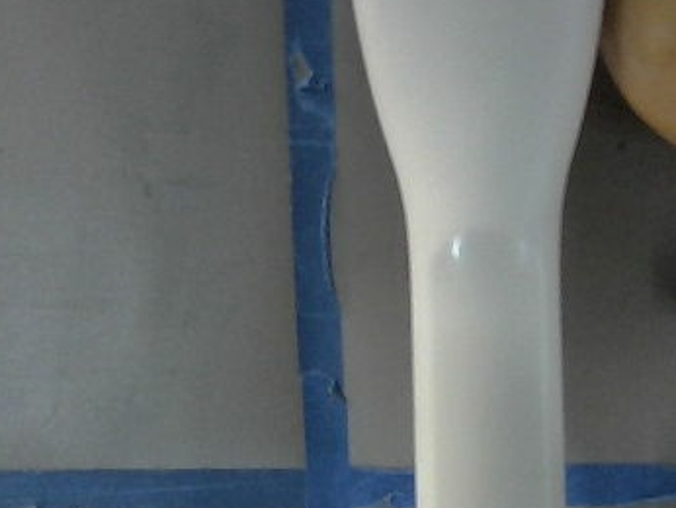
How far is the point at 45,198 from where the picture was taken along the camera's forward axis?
0.209 m

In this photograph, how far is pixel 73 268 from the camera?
0.210 metres

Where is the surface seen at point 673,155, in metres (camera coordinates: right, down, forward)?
(0.070, -0.021, 0.188)

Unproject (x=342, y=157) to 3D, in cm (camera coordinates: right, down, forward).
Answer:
(0.1, -2.0, 19.9)

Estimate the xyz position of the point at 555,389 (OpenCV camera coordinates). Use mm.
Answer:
(34, 21, 139)

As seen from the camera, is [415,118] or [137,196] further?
[137,196]

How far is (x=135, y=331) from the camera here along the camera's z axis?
209mm

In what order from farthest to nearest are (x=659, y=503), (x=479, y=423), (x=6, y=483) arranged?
(x=6, y=483)
(x=659, y=503)
(x=479, y=423)

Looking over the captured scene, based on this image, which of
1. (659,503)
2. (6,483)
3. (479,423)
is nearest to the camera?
(479,423)

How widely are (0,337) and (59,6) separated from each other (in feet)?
0.241

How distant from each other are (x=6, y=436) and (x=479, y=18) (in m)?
0.147

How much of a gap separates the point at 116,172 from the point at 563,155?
0.105m

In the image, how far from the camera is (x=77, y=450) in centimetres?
21.5

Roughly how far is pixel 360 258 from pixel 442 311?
64mm

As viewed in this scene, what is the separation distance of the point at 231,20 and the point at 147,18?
0.059 ft

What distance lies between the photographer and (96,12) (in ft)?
0.666

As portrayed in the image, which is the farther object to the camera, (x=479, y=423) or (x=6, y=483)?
(x=6, y=483)

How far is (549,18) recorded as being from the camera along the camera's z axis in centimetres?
13.8

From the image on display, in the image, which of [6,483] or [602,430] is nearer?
[602,430]

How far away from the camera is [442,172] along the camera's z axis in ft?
0.459

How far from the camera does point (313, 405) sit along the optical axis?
0.205m

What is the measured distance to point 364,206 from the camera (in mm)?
199

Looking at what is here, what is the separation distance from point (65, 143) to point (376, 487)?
102mm
